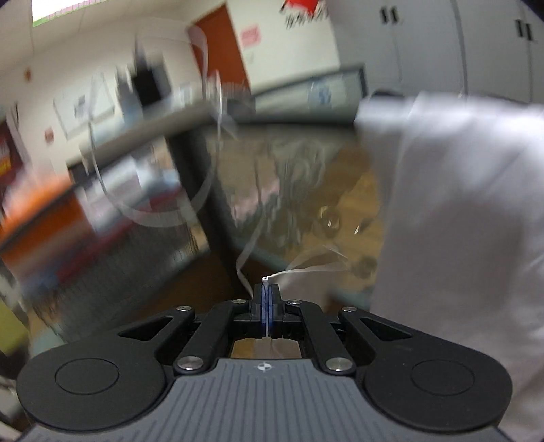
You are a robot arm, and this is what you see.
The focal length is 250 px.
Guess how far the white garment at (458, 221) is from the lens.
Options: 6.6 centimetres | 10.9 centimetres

10.9 centimetres

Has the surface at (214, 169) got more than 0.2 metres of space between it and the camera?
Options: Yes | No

Yes

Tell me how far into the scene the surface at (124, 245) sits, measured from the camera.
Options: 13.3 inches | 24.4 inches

13.3 inches

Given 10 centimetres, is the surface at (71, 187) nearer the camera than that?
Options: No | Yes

No

